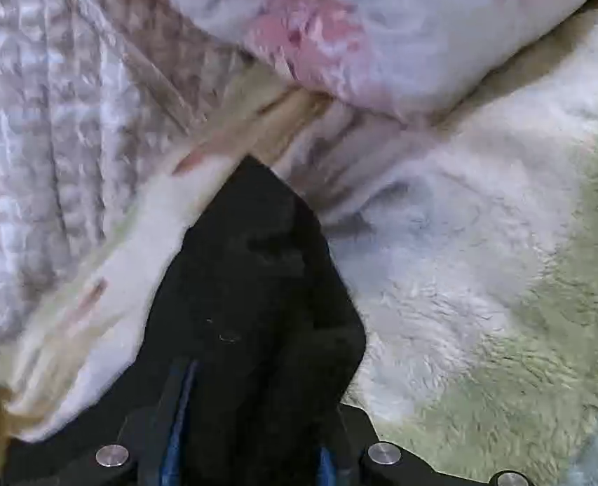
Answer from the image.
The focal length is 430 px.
Q: From this vantage point, how far off is the point at [559, 365]? (in cm)
A: 10.2 cm
Q: What's the distance from my viewpoint to the point at [580, 114]? (in cm)
A: 12.7 cm
Q: Not the pixel distance, the real one: how far is the point at [448, 96] from the point at [512, 385]? (in cm)
A: 14.1 cm
Q: Depth reading at the point at [448, 96]? (in cm)
A: 19.5 cm
